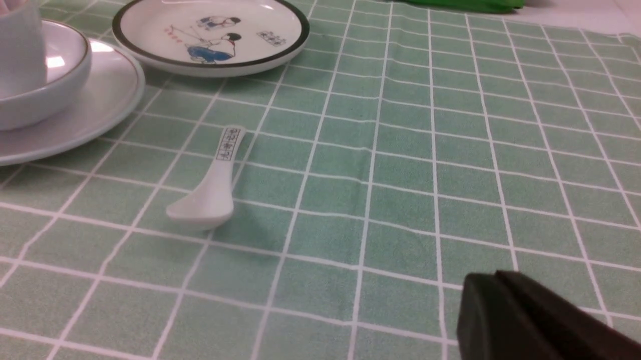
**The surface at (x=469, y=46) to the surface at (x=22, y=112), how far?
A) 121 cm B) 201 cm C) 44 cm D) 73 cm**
C

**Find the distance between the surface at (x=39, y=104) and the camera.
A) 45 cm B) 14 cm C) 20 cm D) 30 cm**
D

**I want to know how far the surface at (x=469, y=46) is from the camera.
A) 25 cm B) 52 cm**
B

